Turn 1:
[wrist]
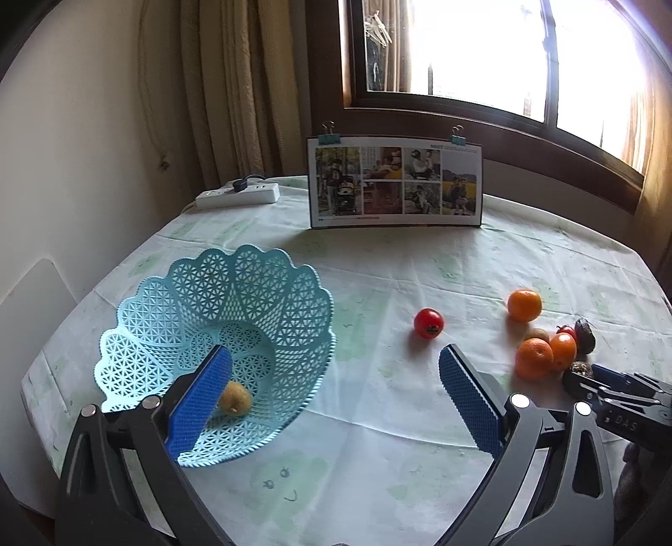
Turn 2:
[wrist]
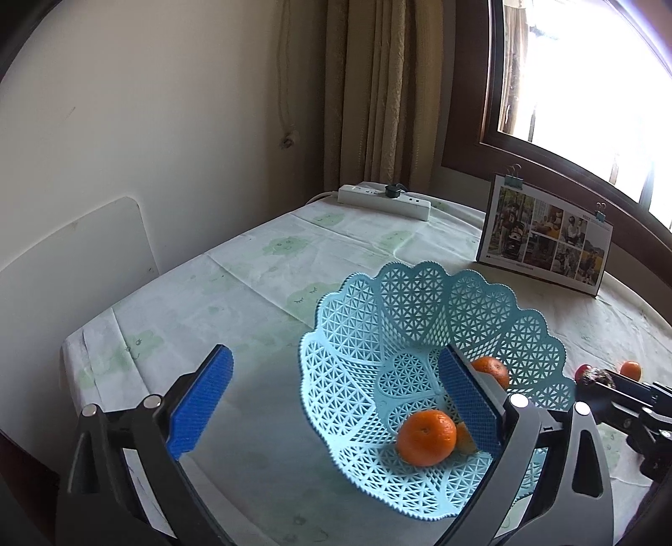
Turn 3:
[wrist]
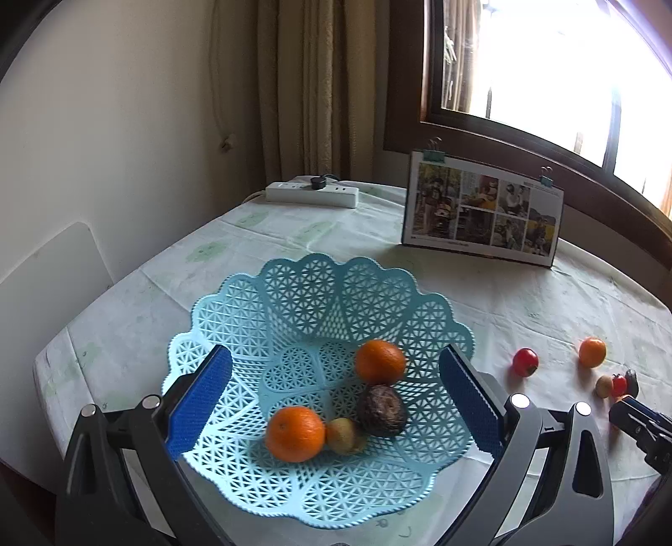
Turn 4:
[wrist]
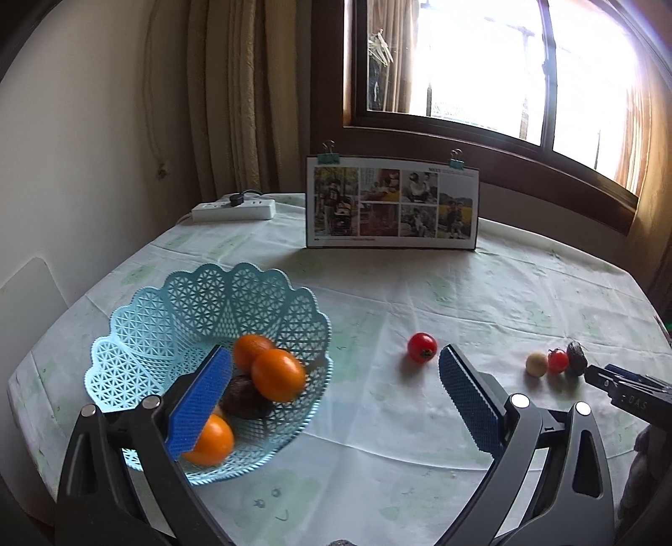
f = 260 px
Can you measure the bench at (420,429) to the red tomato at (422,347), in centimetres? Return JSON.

{"value_cm": 7.4}

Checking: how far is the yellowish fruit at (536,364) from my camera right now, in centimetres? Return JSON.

{"value_cm": 18.8}

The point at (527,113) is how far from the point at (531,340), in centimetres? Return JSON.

{"value_cm": 91.6}

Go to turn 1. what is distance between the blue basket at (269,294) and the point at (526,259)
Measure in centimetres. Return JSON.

{"value_cm": 36.8}

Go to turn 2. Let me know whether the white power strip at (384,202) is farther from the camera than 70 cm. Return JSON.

{"value": false}

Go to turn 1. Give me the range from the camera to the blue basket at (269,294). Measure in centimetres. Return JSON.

{"value_cm": 25.0}

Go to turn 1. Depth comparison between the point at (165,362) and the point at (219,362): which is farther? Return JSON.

{"value": "point at (165,362)"}

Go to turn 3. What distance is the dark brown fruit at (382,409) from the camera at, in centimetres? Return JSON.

{"value_cm": 14.6}

